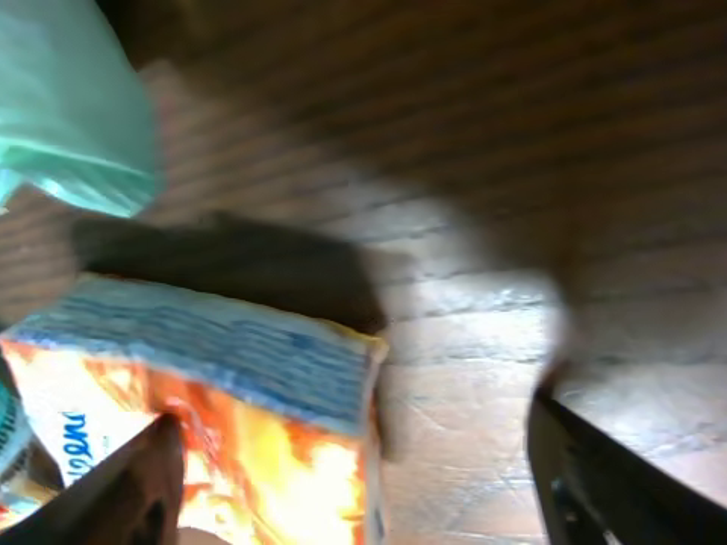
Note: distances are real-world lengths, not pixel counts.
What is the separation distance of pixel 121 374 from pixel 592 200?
0.08 metres

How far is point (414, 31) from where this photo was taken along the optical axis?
0.07 metres

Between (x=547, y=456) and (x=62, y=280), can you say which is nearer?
(x=547, y=456)

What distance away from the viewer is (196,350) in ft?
0.27

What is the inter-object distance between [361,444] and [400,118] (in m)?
0.05

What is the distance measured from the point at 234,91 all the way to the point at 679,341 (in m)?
0.08

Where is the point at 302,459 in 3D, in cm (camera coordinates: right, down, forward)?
(-1.0, 3.0, 7.9)

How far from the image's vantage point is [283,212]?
86 mm

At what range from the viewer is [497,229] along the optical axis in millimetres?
78

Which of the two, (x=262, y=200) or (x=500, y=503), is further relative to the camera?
(x=500, y=503)

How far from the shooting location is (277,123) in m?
0.08

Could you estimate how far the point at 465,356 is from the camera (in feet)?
0.31

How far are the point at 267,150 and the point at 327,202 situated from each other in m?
0.01

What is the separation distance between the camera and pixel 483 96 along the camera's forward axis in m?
0.07

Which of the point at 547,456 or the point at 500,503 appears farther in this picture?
the point at 500,503

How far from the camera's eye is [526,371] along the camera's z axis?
9.3 cm

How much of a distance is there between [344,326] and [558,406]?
1.62 inches

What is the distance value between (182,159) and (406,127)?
4.0 cm

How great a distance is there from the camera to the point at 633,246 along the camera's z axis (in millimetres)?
74

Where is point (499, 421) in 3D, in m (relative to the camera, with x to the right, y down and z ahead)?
(0.028, 0.031, 0.102)

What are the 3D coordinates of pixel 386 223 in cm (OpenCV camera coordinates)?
(0.4, -0.8, 8.2)
